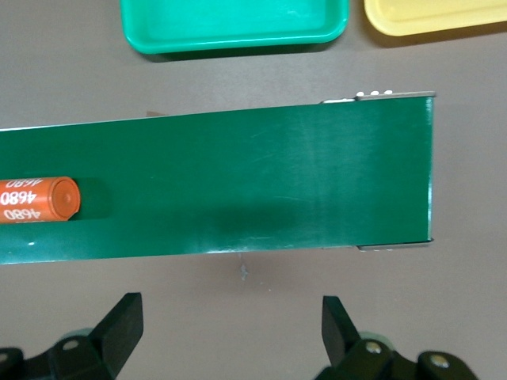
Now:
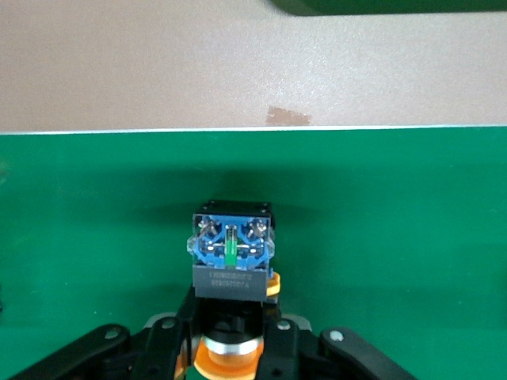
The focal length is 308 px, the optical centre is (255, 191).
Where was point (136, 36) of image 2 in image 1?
[71, 77]
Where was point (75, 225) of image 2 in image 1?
[38, 172]
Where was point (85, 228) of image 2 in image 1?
[43, 173]
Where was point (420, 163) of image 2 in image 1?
[191, 131]
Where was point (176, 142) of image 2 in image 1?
[82, 129]
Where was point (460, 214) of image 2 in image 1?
[212, 153]
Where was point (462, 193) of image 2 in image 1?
[211, 143]
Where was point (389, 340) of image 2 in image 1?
[191, 218]
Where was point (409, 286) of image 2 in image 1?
[196, 190]
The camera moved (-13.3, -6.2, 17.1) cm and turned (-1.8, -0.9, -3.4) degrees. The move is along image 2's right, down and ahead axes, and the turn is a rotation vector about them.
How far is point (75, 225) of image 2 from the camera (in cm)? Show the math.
Match in image 1: (38, 172)
Lens distortion: small
Corrected for the turn = (38, 172) rotated by (1.8, 0.9, 3.4) degrees = (46, 150)
Disparity in y = 150 - 225 = -75 px
Pixels from centre = 150 - 191 = -41 px
Depth = (focal length * move down - pixels from centre * move ahead) / disparity = (308 * (-6.2) - (-41) * 17.1) / (-75) = (-1909.6 - (-701.1)) / (-75) = -1208.5 / (-75) = 16.1 cm
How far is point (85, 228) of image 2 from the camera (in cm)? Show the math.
Match in image 1: (43, 173)
Lens distortion: small
Corrected for the turn = (43, 173) rotated by (1.8, 0.9, 3.4) degrees = (51, 151)
Disparity in y = 151 - 228 = -77 px
Pixels from centre = 151 - 191 = -40 px
Depth = (focal length * move down - pixels from centre * move ahead) / disparity = (308 * (-6.2) - (-40) * 17.1) / (-77) = (-1909.6 - (-684)) / (-77) = -1225.6 / (-77) = 15.9 cm
